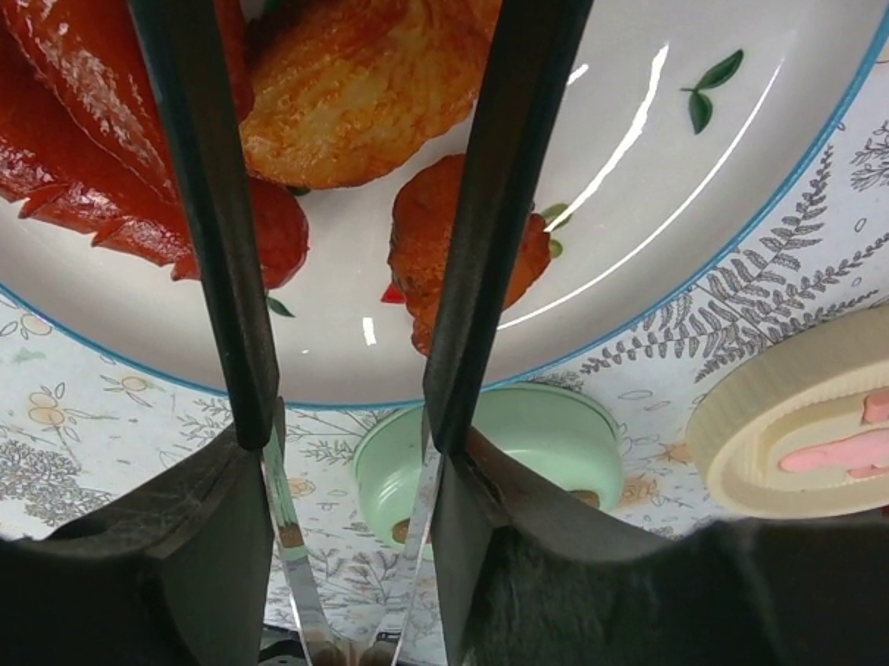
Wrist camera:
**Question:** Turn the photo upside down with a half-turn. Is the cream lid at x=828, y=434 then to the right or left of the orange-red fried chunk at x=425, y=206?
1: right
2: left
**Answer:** 2

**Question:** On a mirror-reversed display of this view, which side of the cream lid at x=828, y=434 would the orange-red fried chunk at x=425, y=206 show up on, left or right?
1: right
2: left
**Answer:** 1

